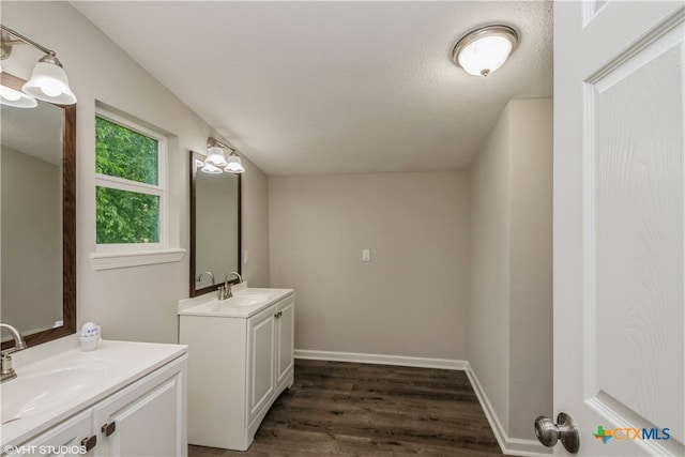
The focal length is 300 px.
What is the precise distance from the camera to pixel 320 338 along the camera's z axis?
3.35m

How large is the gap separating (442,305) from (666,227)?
9.50 feet

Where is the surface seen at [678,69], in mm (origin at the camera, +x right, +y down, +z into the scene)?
(442, -210, 397)

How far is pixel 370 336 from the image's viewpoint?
325 cm

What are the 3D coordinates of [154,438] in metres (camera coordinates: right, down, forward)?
(-0.74, 0.82, 1.18)

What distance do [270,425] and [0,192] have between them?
6.53 feet

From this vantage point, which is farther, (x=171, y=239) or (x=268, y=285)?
(x=268, y=285)

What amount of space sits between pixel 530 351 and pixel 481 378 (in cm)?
86

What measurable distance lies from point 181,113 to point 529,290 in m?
2.50

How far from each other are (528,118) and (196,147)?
7.25 feet

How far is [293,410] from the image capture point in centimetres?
232

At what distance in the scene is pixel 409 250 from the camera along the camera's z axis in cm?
319

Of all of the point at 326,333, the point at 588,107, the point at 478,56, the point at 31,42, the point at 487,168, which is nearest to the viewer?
the point at 588,107

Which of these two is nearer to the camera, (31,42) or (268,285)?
(31,42)

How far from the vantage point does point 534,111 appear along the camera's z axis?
5.91ft

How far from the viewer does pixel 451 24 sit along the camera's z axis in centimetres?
130

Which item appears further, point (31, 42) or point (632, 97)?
point (31, 42)

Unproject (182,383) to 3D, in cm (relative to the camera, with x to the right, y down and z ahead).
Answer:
(-71, 68, 133)

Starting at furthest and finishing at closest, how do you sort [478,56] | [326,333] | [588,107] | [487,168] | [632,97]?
[326,333] > [487,168] > [478,56] > [588,107] > [632,97]

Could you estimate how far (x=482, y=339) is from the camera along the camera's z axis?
2.49 metres

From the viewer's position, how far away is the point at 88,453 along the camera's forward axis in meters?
0.93

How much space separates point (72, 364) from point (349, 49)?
1830 millimetres

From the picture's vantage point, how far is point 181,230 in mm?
2031
